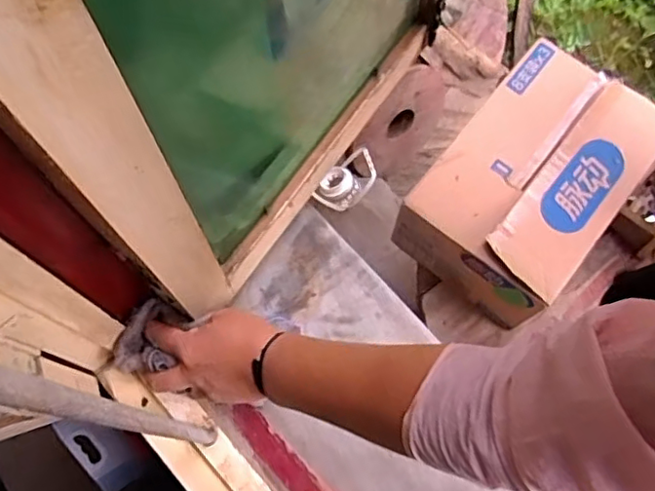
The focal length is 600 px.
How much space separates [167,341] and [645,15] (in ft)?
7.268

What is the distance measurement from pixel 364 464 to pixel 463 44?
3.531ft

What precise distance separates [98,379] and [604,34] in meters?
2.096

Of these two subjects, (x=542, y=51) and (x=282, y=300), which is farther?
(x=542, y=51)

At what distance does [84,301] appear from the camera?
0.457 meters

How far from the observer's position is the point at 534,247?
35.80 inches

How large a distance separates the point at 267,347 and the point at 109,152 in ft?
0.766

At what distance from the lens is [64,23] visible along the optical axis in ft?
0.771

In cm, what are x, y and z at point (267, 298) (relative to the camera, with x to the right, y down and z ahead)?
(-6.5, 5.8, 65.5)

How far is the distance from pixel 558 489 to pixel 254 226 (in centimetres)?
36.4

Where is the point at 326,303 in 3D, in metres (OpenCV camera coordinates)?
(-0.001, 0.064, 0.655)

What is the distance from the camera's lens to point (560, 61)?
1.018m

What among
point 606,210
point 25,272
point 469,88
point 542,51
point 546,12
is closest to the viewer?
point 25,272

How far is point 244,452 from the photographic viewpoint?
55.7 cm

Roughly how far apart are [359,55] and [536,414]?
936 mm

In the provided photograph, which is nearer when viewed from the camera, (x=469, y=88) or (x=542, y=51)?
(x=542, y=51)

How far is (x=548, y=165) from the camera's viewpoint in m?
0.966

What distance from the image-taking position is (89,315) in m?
0.483

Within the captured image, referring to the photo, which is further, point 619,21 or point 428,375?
point 619,21

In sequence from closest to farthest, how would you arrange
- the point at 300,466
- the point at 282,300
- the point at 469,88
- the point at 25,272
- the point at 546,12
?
1. the point at 25,272
2. the point at 300,466
3. the point at 282,300
4. the point at 469,88
5. the point at 546,12

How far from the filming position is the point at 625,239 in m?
1.130

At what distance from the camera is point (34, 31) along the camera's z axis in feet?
0.737

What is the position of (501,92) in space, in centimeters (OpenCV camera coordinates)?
(29.5, -25.9, 100.9)
